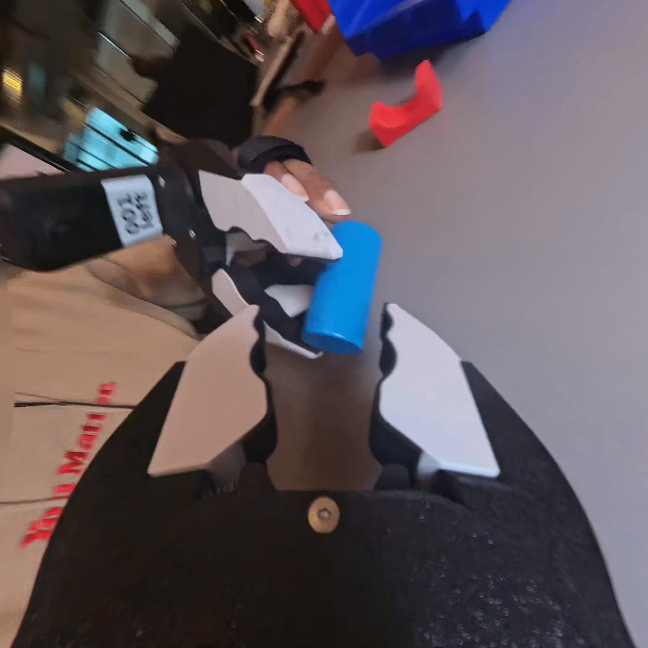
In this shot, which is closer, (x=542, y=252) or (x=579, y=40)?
(x=542, y=252)

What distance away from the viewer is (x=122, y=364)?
0.968ft

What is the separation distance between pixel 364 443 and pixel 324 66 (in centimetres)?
68.5

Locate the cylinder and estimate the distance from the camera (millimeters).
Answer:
[342,287], 123 millimeters

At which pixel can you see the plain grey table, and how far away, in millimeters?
[543,245], 148 millimeters

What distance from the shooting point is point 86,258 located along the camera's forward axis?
159 mm

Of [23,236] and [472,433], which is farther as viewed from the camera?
[23,236]

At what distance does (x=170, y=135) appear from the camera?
137.21 inches

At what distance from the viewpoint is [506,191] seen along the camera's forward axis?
0.175 m

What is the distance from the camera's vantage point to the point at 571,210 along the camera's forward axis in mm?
144

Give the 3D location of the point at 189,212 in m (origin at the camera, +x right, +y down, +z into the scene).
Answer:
(-0.081, -0.067, 0.163)

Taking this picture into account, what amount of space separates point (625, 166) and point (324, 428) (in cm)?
23.3

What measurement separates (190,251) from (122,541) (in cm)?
16.8

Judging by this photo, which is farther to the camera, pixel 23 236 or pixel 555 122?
pixel 555 122

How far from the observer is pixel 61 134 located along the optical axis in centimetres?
426.6

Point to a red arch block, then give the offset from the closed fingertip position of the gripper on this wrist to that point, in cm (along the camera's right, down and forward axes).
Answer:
[407, 105], offset (8.1, -20.4, 12.0)

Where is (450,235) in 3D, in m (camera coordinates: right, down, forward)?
(0.090, -0.063, 0.193)

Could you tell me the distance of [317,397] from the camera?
0.233m

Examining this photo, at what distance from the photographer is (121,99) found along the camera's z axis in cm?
452.3

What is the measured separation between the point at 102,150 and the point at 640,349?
256.45 inches
